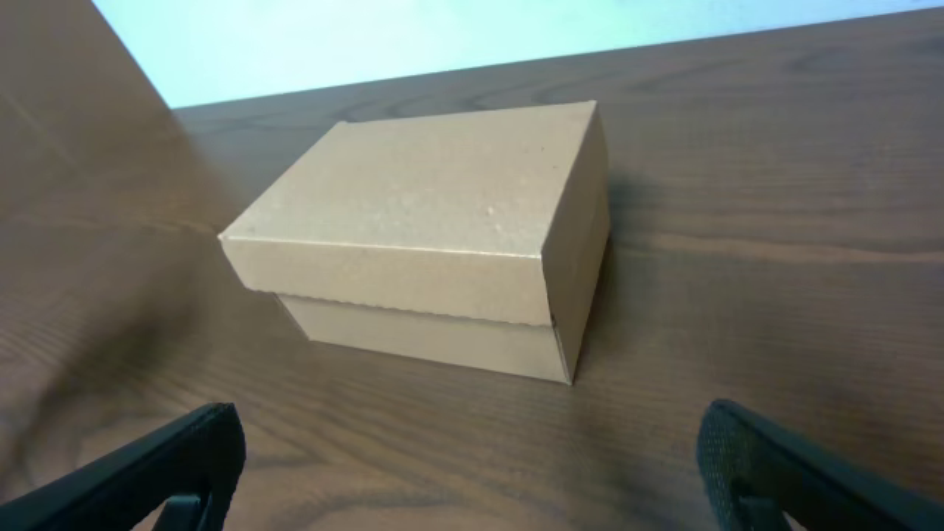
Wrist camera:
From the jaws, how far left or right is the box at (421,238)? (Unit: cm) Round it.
It's 2 cm left.

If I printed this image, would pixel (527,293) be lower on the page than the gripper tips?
No.

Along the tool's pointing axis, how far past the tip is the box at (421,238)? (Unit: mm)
Approx. 136 mm.

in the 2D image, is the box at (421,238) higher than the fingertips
Yes.

